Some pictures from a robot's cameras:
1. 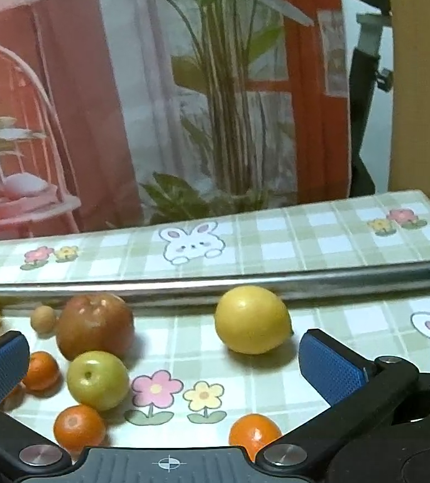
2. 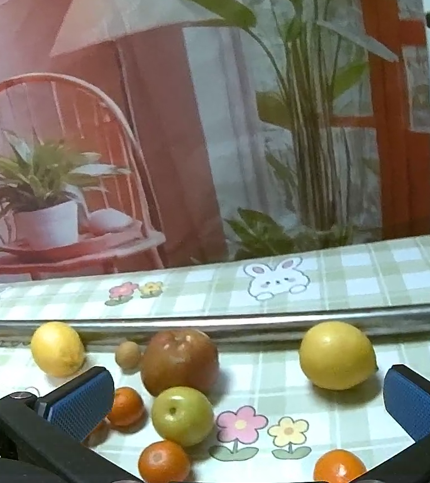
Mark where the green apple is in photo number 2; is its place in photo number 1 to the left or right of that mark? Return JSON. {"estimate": "left"}
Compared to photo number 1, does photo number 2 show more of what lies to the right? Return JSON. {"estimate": "no"}
